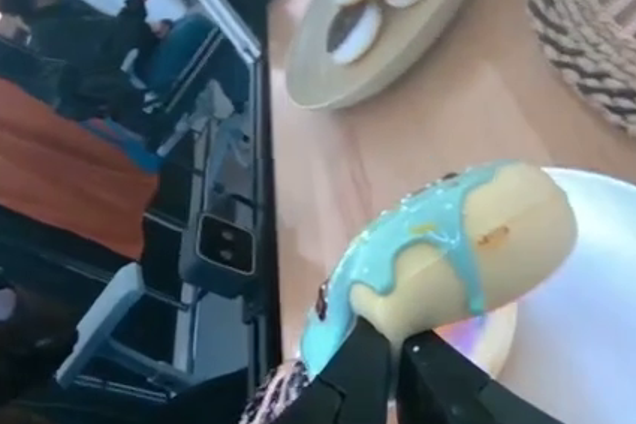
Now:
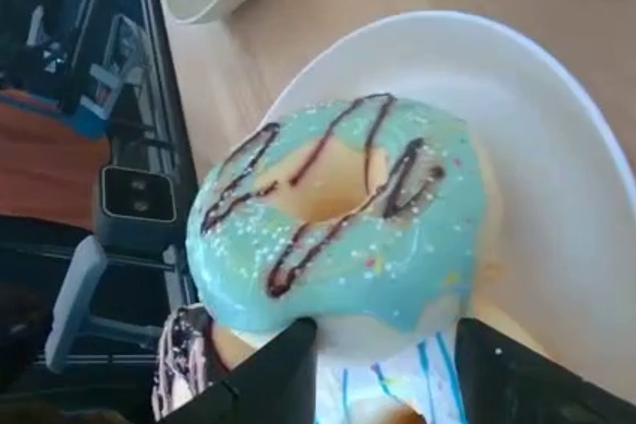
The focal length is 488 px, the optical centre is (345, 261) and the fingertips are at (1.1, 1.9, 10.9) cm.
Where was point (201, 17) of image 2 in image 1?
[320, 107]
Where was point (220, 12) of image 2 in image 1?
[334, 106]
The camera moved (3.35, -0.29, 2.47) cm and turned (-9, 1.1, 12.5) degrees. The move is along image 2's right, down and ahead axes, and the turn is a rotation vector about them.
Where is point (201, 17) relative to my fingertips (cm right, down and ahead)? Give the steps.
Match in image 1: (320, 107)
Lens distortion: small
With the camera's turn undone = (320, 107) rotated by (9, -1.1, -12.5) degrees = (265, 29)
Parallax in x = 265 - 201 = 64 px
Pixels from centre = 265 - 345 = -80 px
Depth = (focal length · move right - pixels from centre · move ahead) / parallax = (488 · 3.35 - (-80) · 2.47) / 64 = (1634.8 - (-197.6)) / 64 = 1832.4 / 64 = 28.6 cm
Right of the camera ≈ -8.6 cm
Down from the camera ≈ -14.4 cm
Offset = (right, down, depth) - fingertips = (-8.6, -14.4, 28.6) - (1.1, 1.9, 10.9) = (-9.7, -16.3, 17.7) cm
Between the fingers? no
